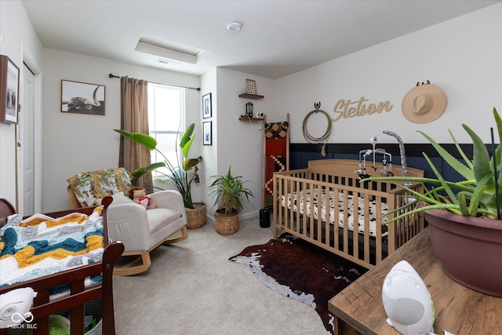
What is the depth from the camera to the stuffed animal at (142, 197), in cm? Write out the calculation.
Edge pixels: (132, 187), (149, 209)
Actual span parallel to the image plane ≈ 32.0 cm
Apparent span = √((149 − 132)² + (209 − 187)²) = 28 px
Focal length ≈ 220 px
Distance from the camera = focal length × actual span / apparent span = 220 × 32.0 / 28 = 251.4 cm
